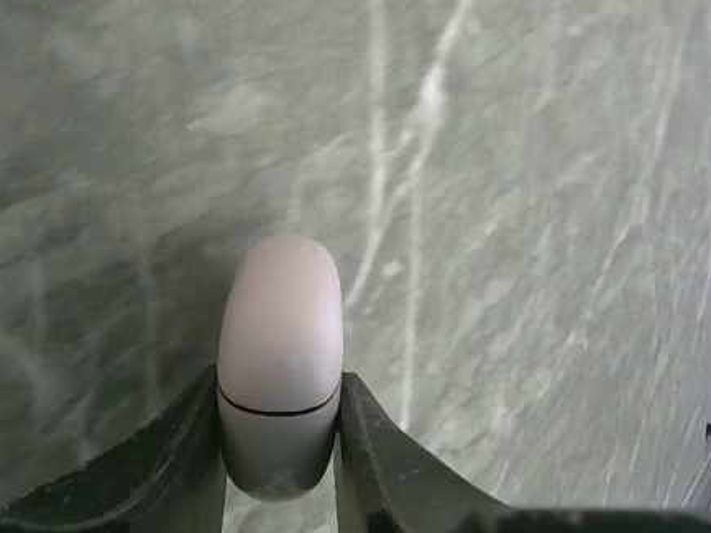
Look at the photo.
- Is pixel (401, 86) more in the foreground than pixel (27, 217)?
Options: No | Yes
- No
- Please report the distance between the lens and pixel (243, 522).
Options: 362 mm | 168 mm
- 168 mm
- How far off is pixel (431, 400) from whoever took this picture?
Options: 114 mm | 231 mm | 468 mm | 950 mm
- 231 mm
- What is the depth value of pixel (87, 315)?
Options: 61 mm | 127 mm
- 127 mm
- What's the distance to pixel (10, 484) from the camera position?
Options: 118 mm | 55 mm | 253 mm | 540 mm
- 118 mm
